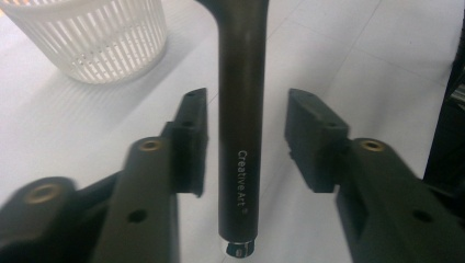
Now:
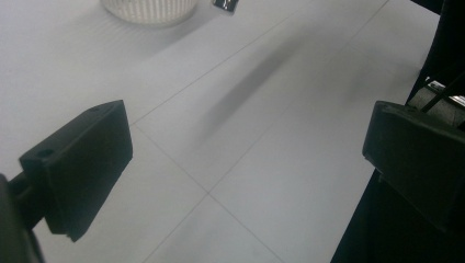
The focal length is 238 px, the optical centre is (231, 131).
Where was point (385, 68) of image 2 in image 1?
[405, 68]
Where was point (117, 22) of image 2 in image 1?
[82, 86]
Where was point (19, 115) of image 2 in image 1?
out of view
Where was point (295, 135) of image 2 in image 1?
[301, 191]
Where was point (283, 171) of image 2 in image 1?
[291, 247]
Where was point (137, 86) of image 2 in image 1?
[107, 165]
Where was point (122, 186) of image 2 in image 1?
out of view
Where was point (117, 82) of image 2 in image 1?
[85, 165]
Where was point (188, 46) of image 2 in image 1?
[161, 98]
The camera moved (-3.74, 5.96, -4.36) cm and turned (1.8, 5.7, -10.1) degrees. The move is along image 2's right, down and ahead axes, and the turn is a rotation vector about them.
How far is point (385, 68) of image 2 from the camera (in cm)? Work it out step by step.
Match in image 1: (405, 68)
Lens distortion: small
Corrected for the turn = (405, 68) rotated by (-1.8, -5.7, 10.1) degrees = (377, 107)
Parallax in y = 107 − 68 = 39 px
Pixels from centre = 107 − 131 = -24 px
Depth = (focal length × move down − pixels from centre × move ahead) ÷ parallax = (238 × 5.96 − (-24) × (-4.36)) ÷ 39 = (1418.48 − 104.64) ÷ 39 = 1313.84 ÷ 39 = 33.7 cm
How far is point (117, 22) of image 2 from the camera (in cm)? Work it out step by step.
Match in image 1: (82, 86)
Lens distortion: small
Corrected for the turn = (82, 86) rotated by (-1.8, -5.7, 10.1) degrees = (59, 62)
Parallax in x = 59 − 117 = -58 px
Pixels from centre = 59 − 231 = -172 px
Depth = (focal length × move right − pixels from centre × move ahead) ÷ parallax = (238 × (-3.74) − (-172) × (-4.36)) ÷ (-58) = (-890.12 − 749.92) ÷ (-58) = -1640.04 ÷ (-58) = 28.3 cm
